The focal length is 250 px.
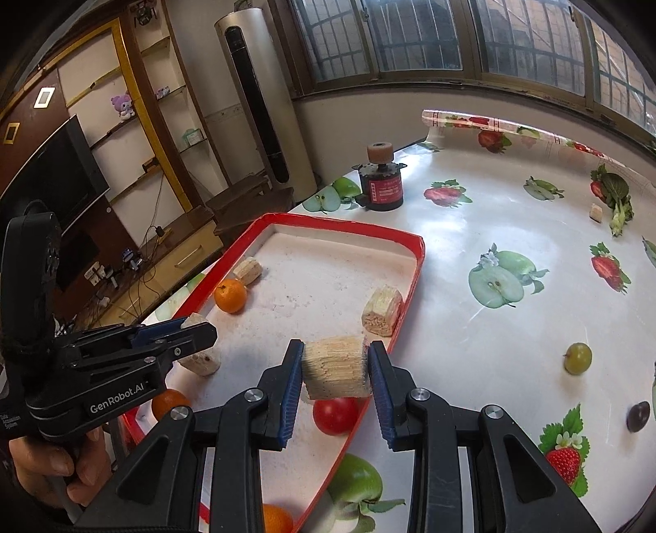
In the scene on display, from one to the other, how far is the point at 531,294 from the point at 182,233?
1851 mm

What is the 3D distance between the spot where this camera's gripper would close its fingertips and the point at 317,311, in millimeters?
104

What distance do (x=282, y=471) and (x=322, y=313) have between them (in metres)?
0.14

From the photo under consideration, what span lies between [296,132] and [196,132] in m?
0.77

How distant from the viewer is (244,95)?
1325 mm

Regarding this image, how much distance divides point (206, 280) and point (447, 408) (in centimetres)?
26.0

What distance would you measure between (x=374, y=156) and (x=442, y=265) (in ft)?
0.52

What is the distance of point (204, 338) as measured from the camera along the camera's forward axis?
0.16 metres

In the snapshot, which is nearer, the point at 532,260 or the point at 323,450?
the point at 323,450

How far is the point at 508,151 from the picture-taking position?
0.38m

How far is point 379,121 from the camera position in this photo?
52.79 inches

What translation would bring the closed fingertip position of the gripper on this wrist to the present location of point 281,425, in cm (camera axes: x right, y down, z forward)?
(-1.8, 0.8, -6.0)

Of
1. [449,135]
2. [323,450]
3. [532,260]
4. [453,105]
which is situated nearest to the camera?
[323,450]

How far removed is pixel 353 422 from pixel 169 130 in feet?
6.88

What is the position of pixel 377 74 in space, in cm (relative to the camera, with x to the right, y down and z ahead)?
(27.4, -131.1, 117.9)

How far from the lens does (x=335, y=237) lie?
11.36 inches

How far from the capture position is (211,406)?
183 mm

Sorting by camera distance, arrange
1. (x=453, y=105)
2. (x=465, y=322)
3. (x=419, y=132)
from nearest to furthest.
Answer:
(x=465, y=322) → (x=453, y=105) → (x=419, y=132)

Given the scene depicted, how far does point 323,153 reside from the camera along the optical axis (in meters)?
1.88

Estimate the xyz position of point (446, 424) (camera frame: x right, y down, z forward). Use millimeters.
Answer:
(34, 43, 63)

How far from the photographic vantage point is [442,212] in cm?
30.7

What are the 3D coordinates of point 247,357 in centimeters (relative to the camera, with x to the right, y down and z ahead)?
(-7.8, 6.7, 21.2)

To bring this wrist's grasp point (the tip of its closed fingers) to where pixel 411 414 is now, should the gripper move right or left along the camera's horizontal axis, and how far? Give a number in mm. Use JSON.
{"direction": "right", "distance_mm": 24}

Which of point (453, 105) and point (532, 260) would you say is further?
point (453, 105)

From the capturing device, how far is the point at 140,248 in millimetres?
1540

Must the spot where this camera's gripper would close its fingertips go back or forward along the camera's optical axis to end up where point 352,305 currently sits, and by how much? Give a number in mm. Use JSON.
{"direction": "forward", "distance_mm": 100}

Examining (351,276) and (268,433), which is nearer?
(268,433)
